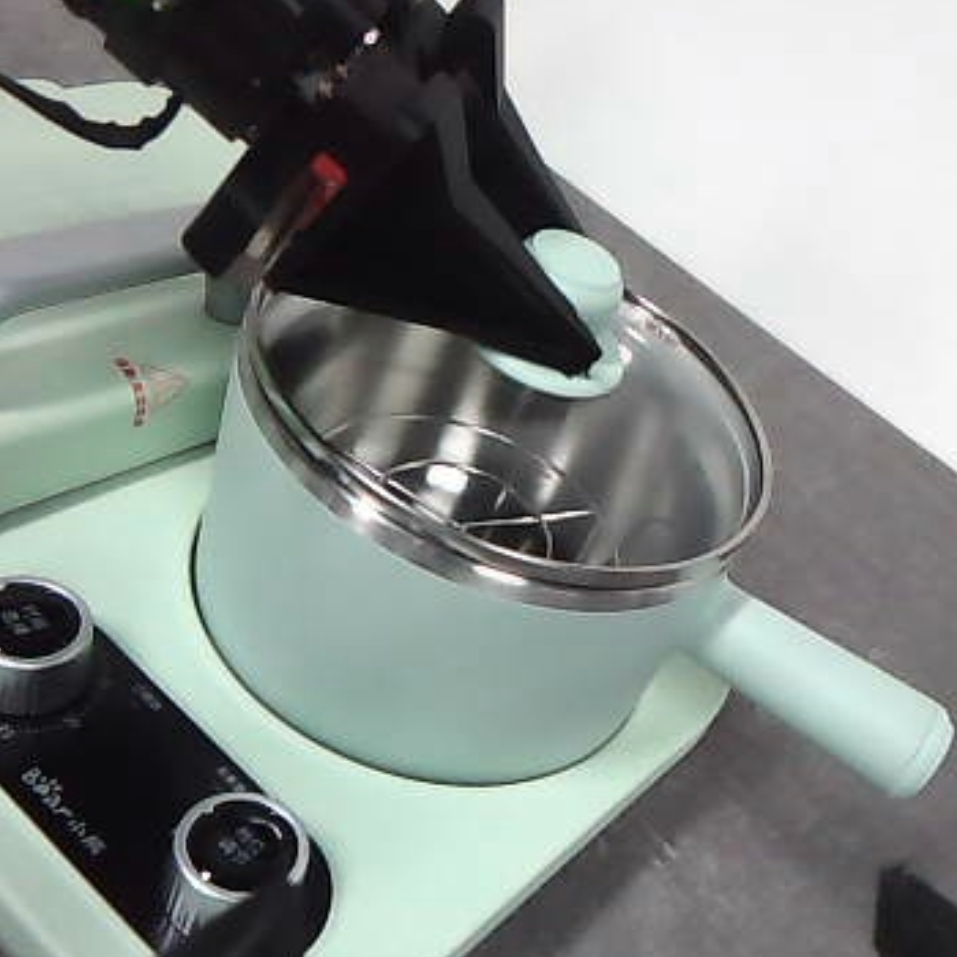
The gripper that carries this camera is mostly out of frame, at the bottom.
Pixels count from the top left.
Prompt: Looking at this frame, how far are the fingertips from the pot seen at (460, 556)? Answer in inches. No need to be exact.
Response: ~7 in

